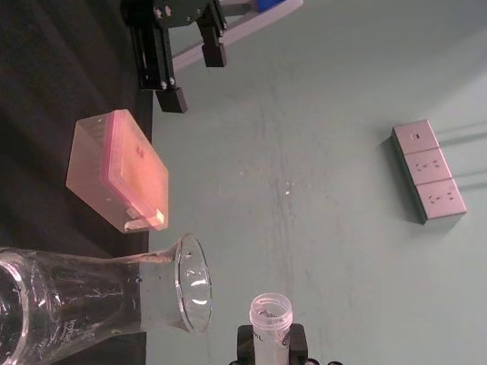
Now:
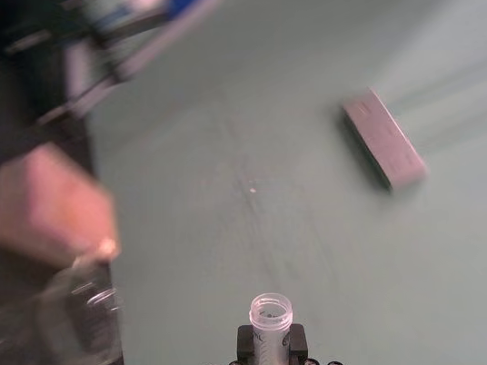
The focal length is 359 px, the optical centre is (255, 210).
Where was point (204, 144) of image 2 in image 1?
[249, 138]
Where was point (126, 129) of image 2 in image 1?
hidden
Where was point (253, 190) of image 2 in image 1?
[287, 192]
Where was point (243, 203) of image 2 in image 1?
[275, 203]
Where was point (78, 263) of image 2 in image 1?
[128, 227]
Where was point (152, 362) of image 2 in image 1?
[155, 337]
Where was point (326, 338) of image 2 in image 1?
[332, 352]
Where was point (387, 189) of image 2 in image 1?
[421, 219]
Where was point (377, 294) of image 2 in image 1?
[391, 321]
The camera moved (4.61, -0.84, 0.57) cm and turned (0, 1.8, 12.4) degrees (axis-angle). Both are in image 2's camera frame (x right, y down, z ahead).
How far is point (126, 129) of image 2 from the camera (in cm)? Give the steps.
Same point in image 1: hidden, so can't triangulate
Estimated depth ~ 104.0 cm
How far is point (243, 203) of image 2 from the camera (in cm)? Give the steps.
Same point in image 1: (275, 203)
Lens distortion: small
Without the rotation = (275, 203) rotated by (0, -1.8, -12.4) degrees = (262, 200)
Parallax in x = 262 - 243 = 19 px
Pixels from centre = 262 - 255 = 7 px
Depth = (focal length * move right - pixels from centre * move ahead) / parallax = (359 * 4.61 - 7 * 0.57) / 19 = (1654.99 - 3.99) / 19 = 1651 / 19 = 86.9 cm
